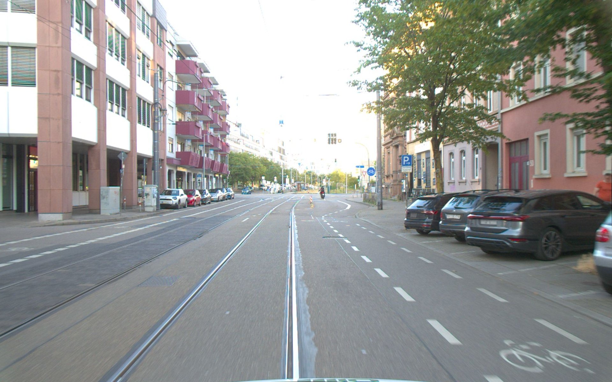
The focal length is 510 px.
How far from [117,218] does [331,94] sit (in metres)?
16.7

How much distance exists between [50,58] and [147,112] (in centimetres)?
1622

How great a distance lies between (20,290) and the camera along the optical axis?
7851 millimetres

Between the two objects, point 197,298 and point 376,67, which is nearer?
point 197,298

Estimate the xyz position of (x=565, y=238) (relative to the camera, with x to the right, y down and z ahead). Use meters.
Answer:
(5.67, 1.07, 11.48)

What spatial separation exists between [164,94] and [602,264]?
4169 cm

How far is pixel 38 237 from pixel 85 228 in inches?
170

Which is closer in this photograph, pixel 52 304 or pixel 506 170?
pixel 52 304

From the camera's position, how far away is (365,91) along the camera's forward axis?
1912 centimetres

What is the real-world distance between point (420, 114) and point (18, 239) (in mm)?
14142

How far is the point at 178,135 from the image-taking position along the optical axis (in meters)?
49.0

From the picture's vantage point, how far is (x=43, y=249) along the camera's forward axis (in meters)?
13.6

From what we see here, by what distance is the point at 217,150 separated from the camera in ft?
222

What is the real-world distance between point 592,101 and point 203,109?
163 feet

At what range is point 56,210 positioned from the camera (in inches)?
965

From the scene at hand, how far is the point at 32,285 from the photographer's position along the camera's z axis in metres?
8.13

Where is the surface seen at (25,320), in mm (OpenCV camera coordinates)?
(-3333, 1477, 6012)

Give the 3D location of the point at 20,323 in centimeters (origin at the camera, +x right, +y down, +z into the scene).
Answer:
(-336, 149, 594)

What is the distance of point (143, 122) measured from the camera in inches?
1548

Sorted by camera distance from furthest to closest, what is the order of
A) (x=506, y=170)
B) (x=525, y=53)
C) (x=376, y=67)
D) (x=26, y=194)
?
(x=26, y=194), (x=506, y=170), (x=376, y=67), (x=525, y=53)

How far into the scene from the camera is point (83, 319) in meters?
6.05

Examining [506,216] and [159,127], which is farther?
[159,127]

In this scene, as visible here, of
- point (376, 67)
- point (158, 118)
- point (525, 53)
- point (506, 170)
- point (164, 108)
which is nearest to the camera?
point (525, 53)
